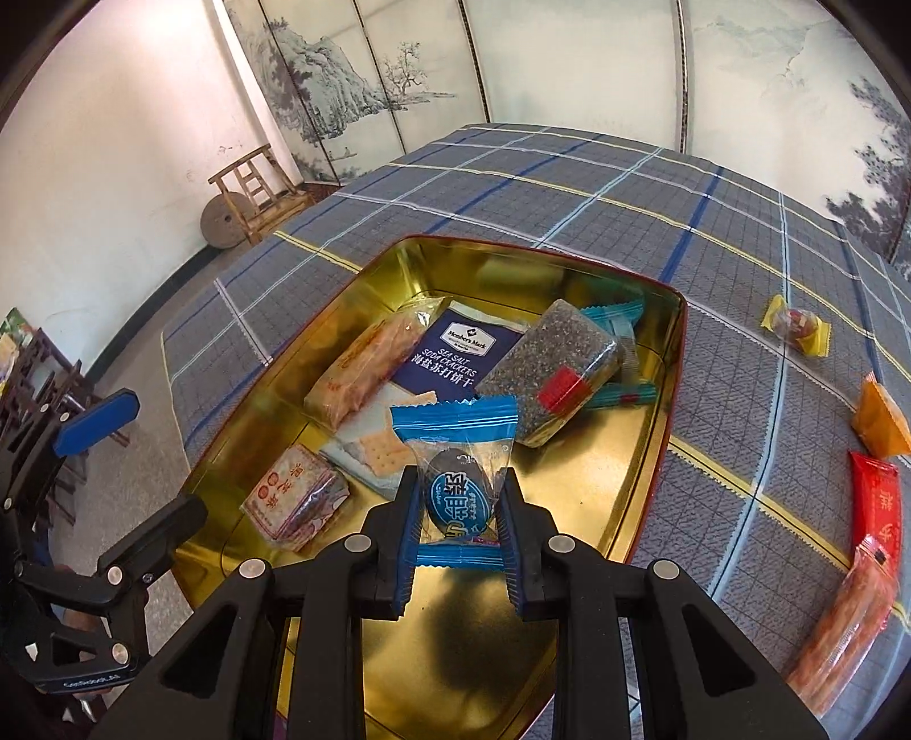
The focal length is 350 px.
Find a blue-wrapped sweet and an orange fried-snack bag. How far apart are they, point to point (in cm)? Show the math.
Blue-wrapped sweet: pixel (459, 490), depth ≈ 10.5 cm
Orange fried-snack bag: pixel (365, 370), depth ≈ 17.1 cm
Offset in the image plane ≈ 6.1 cm
Depth offset = 17.1 − 10.5 = 6.6 cm
Distance = √(offset in the image plane² + depth offset²) = √(6.1² + 6.6²) = 9.0 cm
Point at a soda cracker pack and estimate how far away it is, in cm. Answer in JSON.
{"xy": [456, 353], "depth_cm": 18.3}
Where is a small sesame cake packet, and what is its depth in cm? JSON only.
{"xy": [296, 501], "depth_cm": 14.2}
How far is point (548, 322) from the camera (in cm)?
14.7
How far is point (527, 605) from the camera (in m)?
0.065
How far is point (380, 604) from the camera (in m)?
0.064
